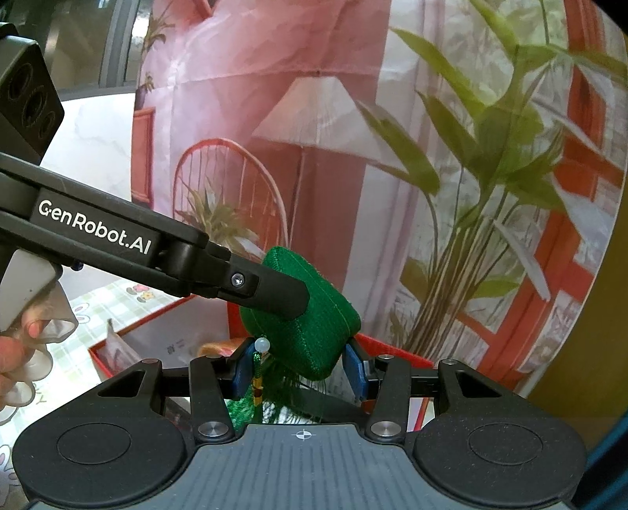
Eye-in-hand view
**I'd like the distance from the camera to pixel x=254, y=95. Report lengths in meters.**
0.477m

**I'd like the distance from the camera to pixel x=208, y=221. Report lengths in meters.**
0.642m

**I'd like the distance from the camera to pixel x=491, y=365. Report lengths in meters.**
0.395m

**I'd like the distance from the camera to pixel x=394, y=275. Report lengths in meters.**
0.474m

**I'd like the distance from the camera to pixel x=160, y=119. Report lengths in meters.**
0.681m

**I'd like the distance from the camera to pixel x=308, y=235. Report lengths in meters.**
0.516m

